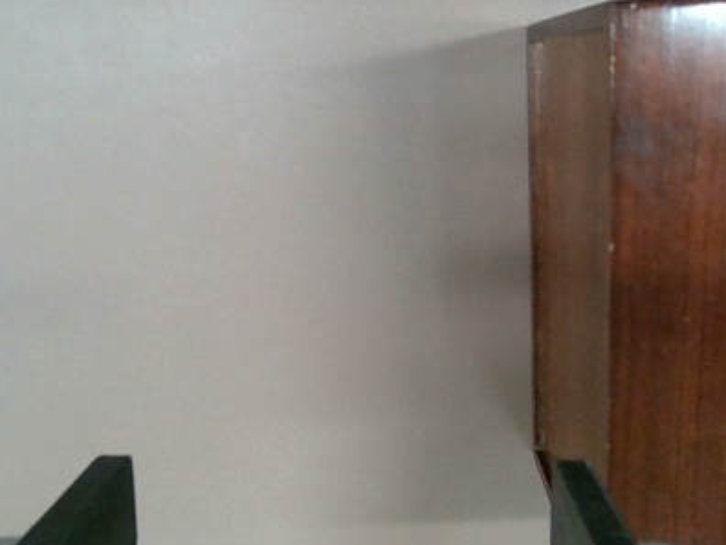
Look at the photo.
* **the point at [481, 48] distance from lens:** 51.0 cm
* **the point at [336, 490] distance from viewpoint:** 61.3 cm
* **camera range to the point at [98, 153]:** 54.3 cm
